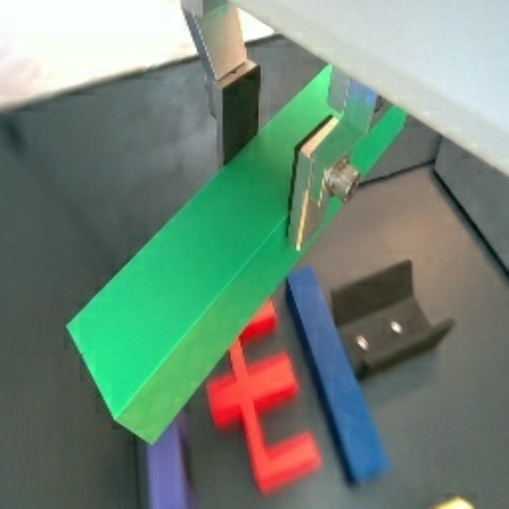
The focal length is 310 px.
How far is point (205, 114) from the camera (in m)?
0.476
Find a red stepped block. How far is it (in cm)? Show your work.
Pixel: (241, 396)
Edge pixels: (214, 414), (298, 388)
Size in pixels = √((298 - 214)² + (414 - 388)²) = 88 px
Physical size ≈ 10.0 cm
Depth = focal length · physical size / size in pixels = 310 · 10.0 / 88 = 35.2 cm
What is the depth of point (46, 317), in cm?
34.9
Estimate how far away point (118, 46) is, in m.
0.484
